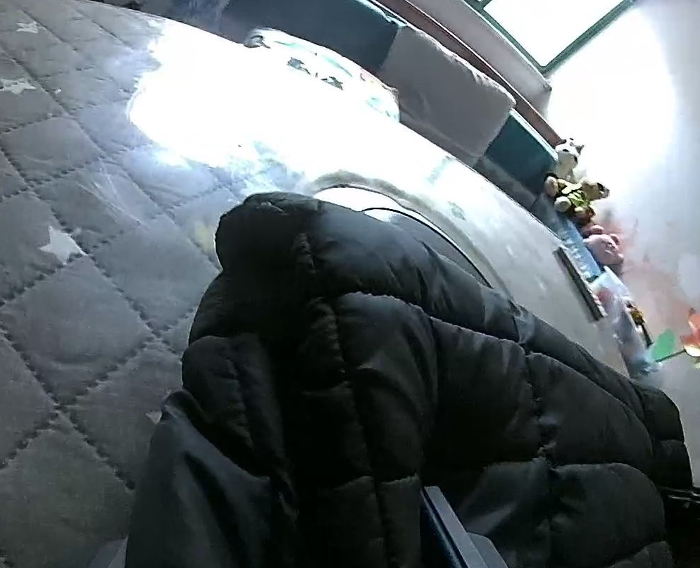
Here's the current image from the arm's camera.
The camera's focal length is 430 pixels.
the spot at pixel [209, 78] z-depth: 363 millimeters
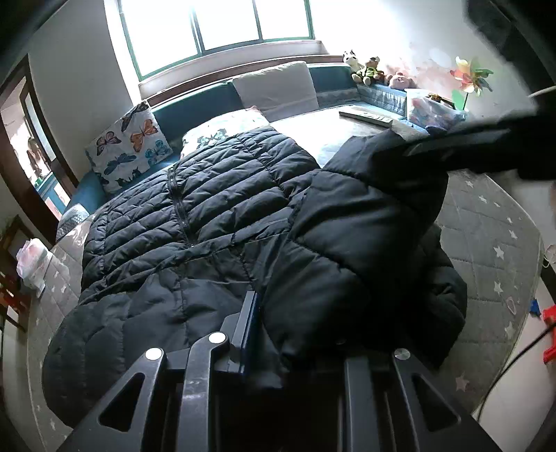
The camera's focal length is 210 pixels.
the spot at pixel [198, 226] z-depth: 289 millimeters
